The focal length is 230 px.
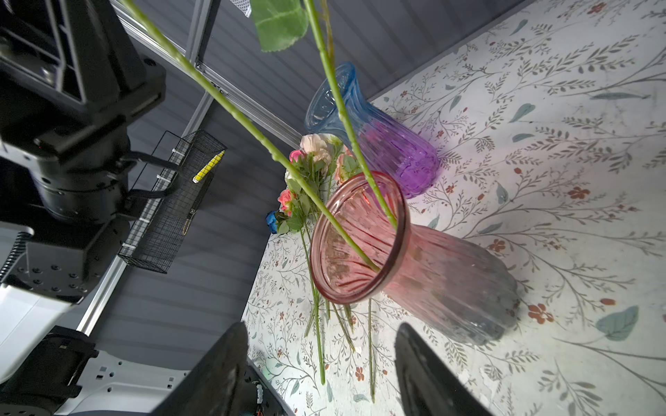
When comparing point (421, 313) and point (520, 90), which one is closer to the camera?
point (421, 313)

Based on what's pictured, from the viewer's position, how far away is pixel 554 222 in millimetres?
254

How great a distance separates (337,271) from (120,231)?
9.08 inches

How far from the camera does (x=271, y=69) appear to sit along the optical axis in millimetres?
732

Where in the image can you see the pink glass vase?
(451,277)

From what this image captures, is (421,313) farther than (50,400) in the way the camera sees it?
No

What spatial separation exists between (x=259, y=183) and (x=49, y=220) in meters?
0.720

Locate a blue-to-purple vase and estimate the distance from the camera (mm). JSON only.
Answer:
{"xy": [382, 144], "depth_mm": 339}

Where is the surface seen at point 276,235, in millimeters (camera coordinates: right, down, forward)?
(-153, 108, 808)

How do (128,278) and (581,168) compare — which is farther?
(128,278)

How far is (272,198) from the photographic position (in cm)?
93.5

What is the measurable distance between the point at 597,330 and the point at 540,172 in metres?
0.161

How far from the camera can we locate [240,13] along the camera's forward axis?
0.596 meters

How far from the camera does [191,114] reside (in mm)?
791

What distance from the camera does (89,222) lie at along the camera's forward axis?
7.96 inches

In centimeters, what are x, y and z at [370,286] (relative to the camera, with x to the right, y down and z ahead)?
(3.0, 4.8, 14.1)

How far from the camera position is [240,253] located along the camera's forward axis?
2.750 ft

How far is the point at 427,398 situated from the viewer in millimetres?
68

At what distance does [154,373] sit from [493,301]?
0.515 meters
